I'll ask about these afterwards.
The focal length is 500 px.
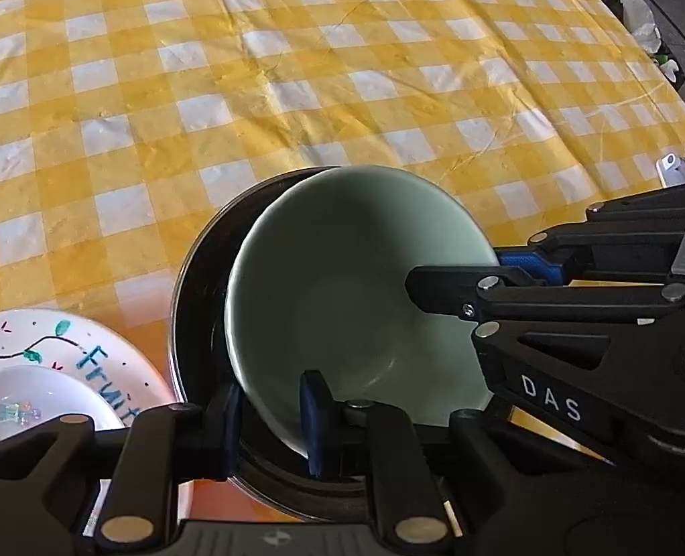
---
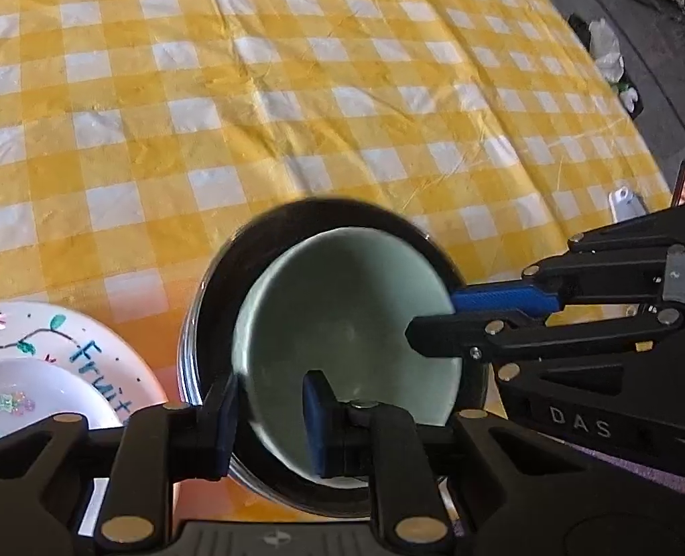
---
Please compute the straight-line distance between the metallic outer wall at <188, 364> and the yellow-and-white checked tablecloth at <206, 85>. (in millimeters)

237 mm

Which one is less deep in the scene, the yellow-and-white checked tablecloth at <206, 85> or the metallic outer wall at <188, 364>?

the metallic outer wall

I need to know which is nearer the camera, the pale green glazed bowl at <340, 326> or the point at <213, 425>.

the point at <213, 425>

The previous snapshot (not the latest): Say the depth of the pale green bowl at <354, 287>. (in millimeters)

184 mm

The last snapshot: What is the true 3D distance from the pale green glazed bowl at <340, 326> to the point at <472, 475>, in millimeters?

115 mm

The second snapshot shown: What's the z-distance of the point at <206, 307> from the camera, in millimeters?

171 mm

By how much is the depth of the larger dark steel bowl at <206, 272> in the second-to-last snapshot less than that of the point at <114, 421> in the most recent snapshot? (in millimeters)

38 mm

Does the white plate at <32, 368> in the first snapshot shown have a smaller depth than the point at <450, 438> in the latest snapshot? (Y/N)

N

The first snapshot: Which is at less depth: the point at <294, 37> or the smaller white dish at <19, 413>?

the smaller white dish at <19, 413>

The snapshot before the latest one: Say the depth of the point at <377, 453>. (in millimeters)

85 mm

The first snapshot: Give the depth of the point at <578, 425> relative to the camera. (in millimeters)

102 mm

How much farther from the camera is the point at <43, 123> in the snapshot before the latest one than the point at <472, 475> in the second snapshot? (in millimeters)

192 mm

